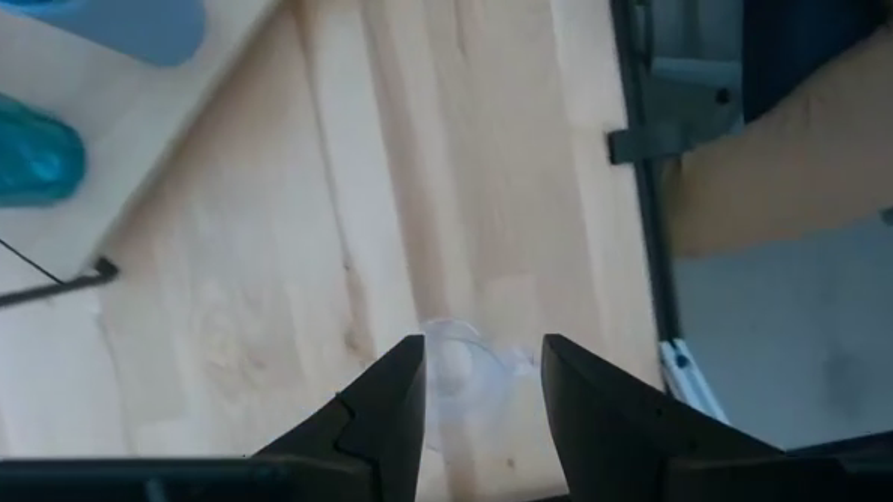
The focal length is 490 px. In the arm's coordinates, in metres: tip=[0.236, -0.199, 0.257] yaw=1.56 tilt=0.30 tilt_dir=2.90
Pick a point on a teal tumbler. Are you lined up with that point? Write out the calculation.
Teal tumbler: pixel (21, 155)
Spot straight below the gripper: (431, 282)
Offset right in the picture ≈ -0.230 m
Offset up in the picture ≈ 0.078 m
Picture right, in the arm's axes = (cos(yaw), sin(yaw)) = (cos(1.56), sin(1.56)) = (0.011, 1.000)
Picture up, in the arm's axes = (-sin(yaw), cos(yaw)) = (-1.000, 0.011)
Move = offset right × picture right + offset up × picture up = -0.230 × (0.011, 1.000) + 0.078 × (-1.000, 0.011) = (-0.081, -0.229) m
Goal = tip + move = (0.236, -0.199) + (-0.081, -0.229) = (0.155, -0.428) m
Distance to move = √((-0.081)² + (-0.229)²) = 0.243 m
Lined up (within 0.02 m)? 0.243 ≥ 0.02, so no
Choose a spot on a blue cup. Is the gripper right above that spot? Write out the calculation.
Blue cup: pixel (152, 29)
Spot straight below the gripper: (431, 282)
Offset right in the picture ≈ -0.151 m
Offset up in the picture ≈ 0.140 m
Picture right, in the arm's axes = (cos(yaw), sin(yaw)) = (cos(1.56), sin(1.56)) = (0.011, 1.000)
Picture up, in the arm's axes = (-sin(yaw), cos(yaw)) = (-1.000, 0.011)
Move = offset right × picture right + offset up × picture up = -0.151 × (0.011, 1.000) + 0.140 × (-1.000, 0.011) = (-0.142, -0.149) m
Goal = tip + move = (0.236, -0.199) + (-0.142, -0.149) = (0.094, -0.348) m
Distance to move = √((-0.142)² + (-0.149)²) = 0.206 m
Lined up (within 0.02 m)? 0.206 ≥ 0.02, so no
